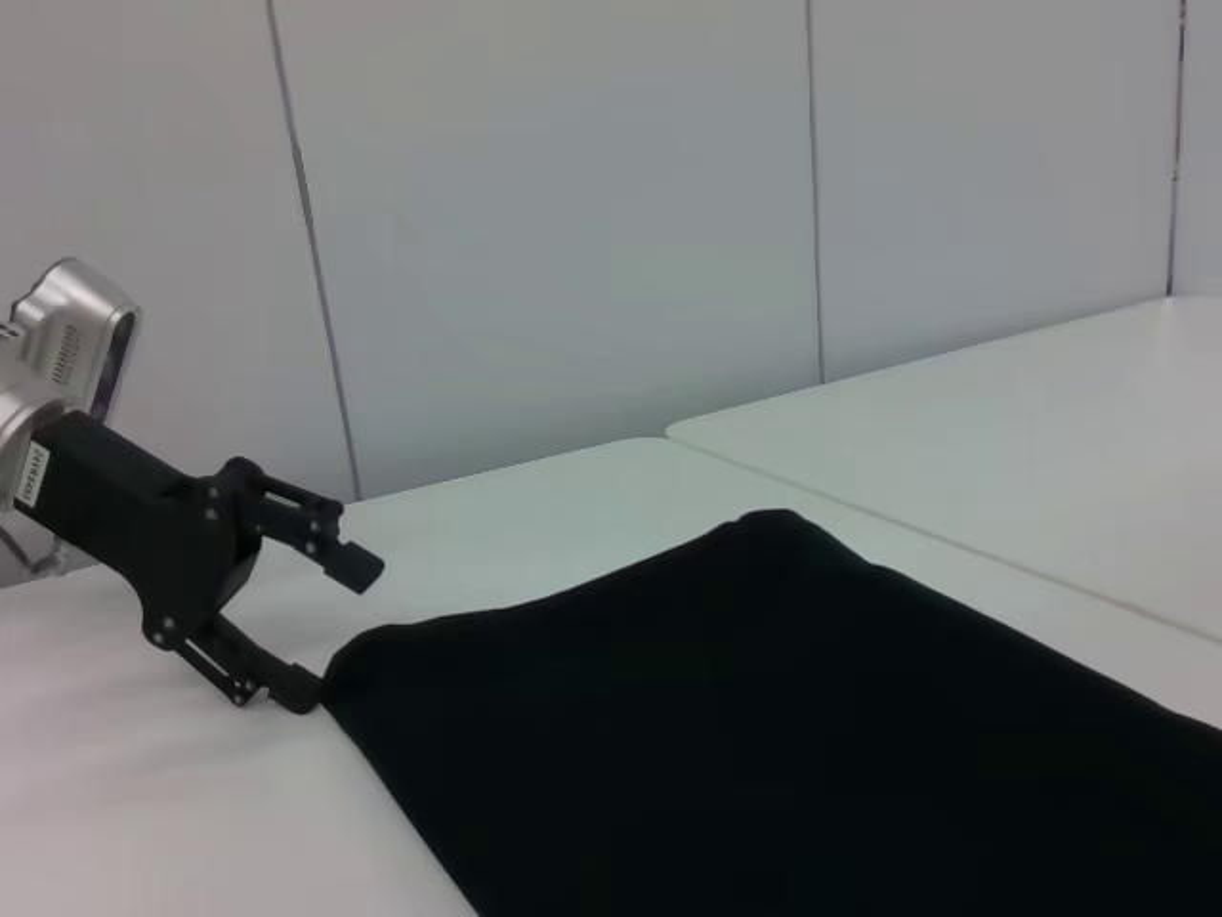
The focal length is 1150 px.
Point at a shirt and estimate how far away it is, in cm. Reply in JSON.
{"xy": [802, 726], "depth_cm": 43.3}
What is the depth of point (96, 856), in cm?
40.0
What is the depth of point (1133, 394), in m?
0.827
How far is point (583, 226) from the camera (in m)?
0.853
